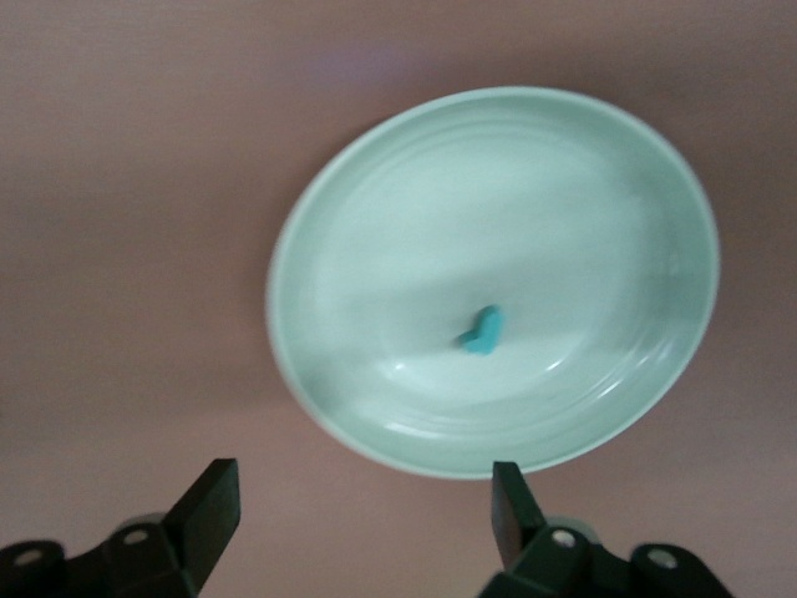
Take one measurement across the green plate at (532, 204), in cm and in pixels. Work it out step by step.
Physical size ≈ 19.4 cm
Opposite edges: (268, 315), (718, 248)
Size in the image = √((718 − 268)² + (315 − 248)²) = 455 px
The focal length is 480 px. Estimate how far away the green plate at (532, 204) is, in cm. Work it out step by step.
Distance = focal length × physical size ÷ size in the image = 480 × 19.4 ÷ 455 = 20.5 cm
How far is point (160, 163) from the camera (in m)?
0.206
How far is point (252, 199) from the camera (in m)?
0.214
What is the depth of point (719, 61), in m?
0.189
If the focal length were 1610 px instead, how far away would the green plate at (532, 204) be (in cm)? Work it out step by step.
Distance = focal length × physical size ÷ size in the image = 1610 × 19.4 ÷ 455 = 68.6 cm
